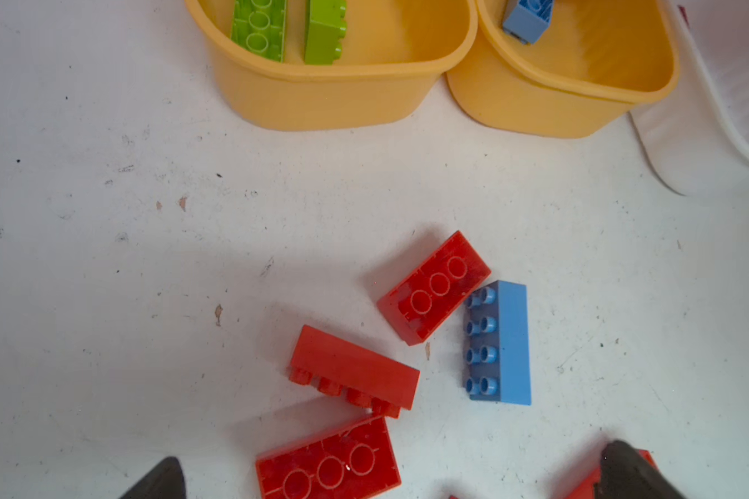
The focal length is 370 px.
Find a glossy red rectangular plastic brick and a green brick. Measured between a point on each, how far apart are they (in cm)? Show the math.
Glossy red rectangular plastic brick: at (438, 285), depth ~ 22.2 cm
Green brick: at (260, 10), depth ~ 23.2 cm
Offset across the image ~ 19.2 cm
Depth offset = 23.2 - 22.2 = 1.0 cm
Straight-line distance = sqrt(offset across the image**2 + depth offset**2) = sqrt(19.2**2 + 1.0**2) = 19.2 cm
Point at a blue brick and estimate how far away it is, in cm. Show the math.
Position in the image: (497, 327)
Edges: (469, 343), (528, 342)
Apparent size = sqrt((528 - 469)**2 + (343 - 342)**2) = 59 px
Real size ~ 3.4 cm
Depth = focal length * real size / apparent size = 370 * 3.4 / 59 = 21.3 cm
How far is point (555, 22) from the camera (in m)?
0.340
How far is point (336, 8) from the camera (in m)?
0.232
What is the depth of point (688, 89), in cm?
28.1
